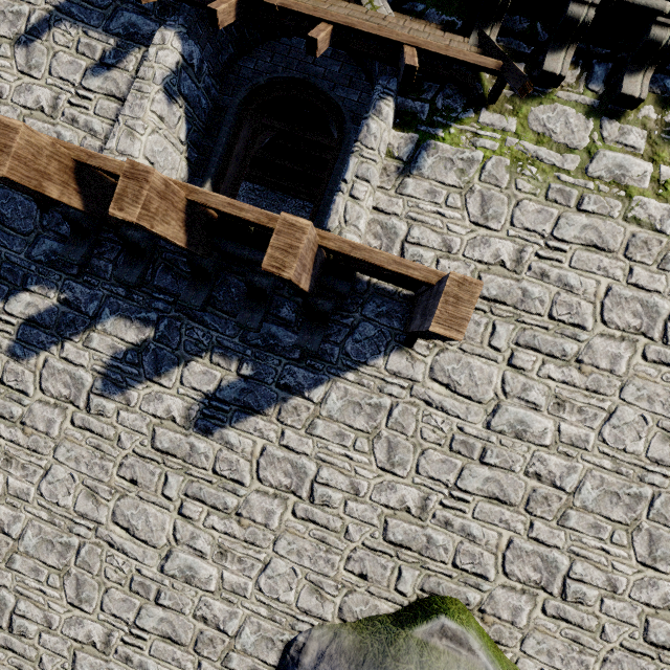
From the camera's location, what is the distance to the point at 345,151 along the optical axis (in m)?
5.56

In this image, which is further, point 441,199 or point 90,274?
point 90,274

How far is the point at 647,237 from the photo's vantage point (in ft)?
14.2

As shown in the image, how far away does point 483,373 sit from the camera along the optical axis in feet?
14.7

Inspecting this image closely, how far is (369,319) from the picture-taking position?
4613 mm

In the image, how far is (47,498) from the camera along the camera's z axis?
4.97m

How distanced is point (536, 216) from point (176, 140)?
5458mm

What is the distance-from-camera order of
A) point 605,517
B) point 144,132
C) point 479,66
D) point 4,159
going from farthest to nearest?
point 144,132, point 605,517, point 479,66, point 4,159

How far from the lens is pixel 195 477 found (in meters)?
4.80

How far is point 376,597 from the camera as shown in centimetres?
459

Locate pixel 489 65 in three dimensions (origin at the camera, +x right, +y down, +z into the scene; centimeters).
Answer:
(184, -322, 400)

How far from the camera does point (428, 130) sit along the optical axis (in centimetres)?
456

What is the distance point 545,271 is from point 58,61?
7.66 metres

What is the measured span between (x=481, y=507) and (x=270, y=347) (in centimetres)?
358

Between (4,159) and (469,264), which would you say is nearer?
(4,159)

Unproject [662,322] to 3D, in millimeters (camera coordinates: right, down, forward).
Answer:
(4219, -155, 4320)

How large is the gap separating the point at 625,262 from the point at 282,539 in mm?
5926

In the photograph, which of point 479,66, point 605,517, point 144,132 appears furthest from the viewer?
point 144,132

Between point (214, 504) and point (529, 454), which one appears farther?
point (214, 504)

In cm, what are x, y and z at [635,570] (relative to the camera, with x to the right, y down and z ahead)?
(389, 304, 433)

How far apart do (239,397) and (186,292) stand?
1624 mm

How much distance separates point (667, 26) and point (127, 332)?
26.1 ft

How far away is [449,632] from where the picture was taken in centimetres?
417
